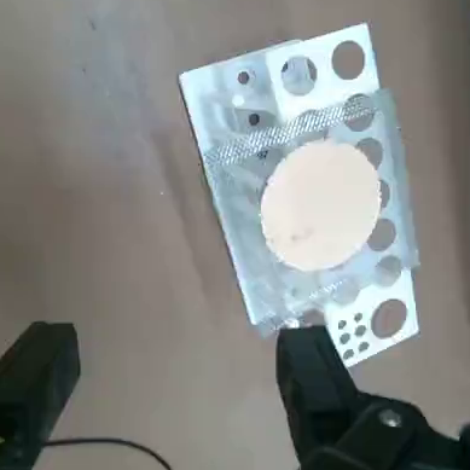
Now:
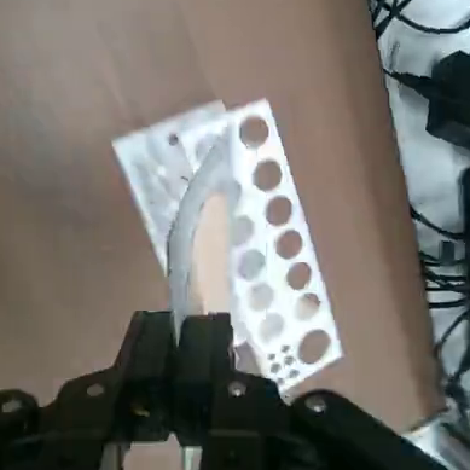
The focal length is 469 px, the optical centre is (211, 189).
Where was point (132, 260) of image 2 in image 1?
[187, 210]
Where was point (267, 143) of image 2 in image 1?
[362, 73]
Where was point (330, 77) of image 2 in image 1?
[418, 26]
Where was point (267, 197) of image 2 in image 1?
[356, 139]
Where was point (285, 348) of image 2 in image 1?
[358, 316]
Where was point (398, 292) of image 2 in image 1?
[468, 277]
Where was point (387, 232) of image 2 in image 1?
[463, 208]
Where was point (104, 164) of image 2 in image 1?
[166, 99]
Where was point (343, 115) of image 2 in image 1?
[429, 71]
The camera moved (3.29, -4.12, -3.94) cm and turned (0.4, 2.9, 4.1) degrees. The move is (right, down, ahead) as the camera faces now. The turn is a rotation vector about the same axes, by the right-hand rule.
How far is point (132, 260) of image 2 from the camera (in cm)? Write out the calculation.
In image 1: (187, 210)
Lens distortion: small
With the camera's turn undone = (187, 210) rotated by (-0.4, -2.9, -4.1) degrees = (165, 216)
Disparity in y = 216 - 260 = -44 px
Pixels from centre = 216 - 189 = 27 px
Depth = (focal length × move down - pixels from centre × move ahead) / disparity = (469 × (-4.12) - 27 × (-3.94)) / (-44) = (-1932.28 - (-106.38)) / (-44) = -1825.9 / (-44) = 41.5 cm
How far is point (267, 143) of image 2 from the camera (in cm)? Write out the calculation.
In image 1: (362, 73)
Lens distortion: small
With the camera's turn undone = (362, 73) rotated by (-0.4, -2.9, -4.1) degrees = (328, 69)
Disparity in y = 69 - 143 = -74 px
Pixels from centre = 69 - 189 = -120 px
Depth = (focal length × move down - pixels from centre × move ahead) / disparity = (469 × (-4.12) - (-120) × (-3.94)) / (-74) = (-1932.28 - 472.8) / (-74) = -2405.08 / (-74) = 32.5 cm
